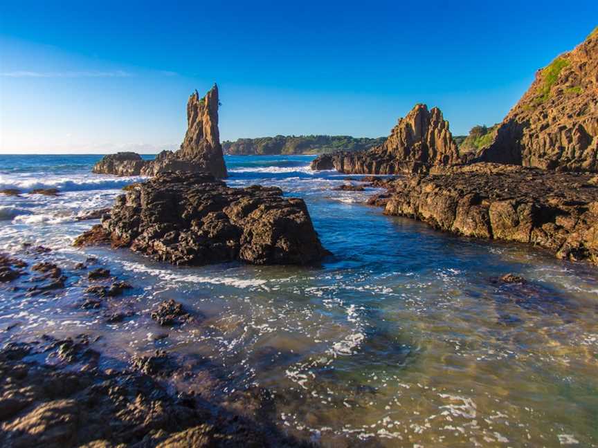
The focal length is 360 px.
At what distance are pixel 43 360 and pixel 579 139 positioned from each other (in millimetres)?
65631

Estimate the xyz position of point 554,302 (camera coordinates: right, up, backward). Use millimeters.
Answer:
(8080, -2482, -11367)

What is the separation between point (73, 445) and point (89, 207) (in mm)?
30923

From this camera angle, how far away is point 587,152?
4966cm

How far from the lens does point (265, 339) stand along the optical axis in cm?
924

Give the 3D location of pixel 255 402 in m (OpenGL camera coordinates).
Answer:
(-0.82, -3.38, -6.82)

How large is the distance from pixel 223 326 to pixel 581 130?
62.7m

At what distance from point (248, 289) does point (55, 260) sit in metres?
9.77

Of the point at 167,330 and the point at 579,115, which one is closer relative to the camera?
the point at 167,330

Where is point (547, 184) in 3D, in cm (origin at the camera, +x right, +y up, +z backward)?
(1872, 299, -2706)

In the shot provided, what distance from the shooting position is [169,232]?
17.9 metres

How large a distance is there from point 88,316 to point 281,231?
318 inches

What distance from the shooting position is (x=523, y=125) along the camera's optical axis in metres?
64.8

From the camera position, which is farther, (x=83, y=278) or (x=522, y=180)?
(x=522, y=180)

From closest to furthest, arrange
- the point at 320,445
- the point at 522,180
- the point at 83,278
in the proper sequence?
the point at 320,445 → the point at 83,278 → the point at 522,180

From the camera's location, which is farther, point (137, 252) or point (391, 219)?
point (391, 219)

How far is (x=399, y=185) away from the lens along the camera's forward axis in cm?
3497

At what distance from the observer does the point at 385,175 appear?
72188 millimetres

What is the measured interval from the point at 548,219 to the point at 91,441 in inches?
864

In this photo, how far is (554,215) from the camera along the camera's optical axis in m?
19.4

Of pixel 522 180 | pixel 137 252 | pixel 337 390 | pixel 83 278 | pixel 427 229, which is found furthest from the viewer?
pixel 522 180

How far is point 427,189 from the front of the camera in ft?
91.0

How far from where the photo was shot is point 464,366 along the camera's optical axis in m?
7.96
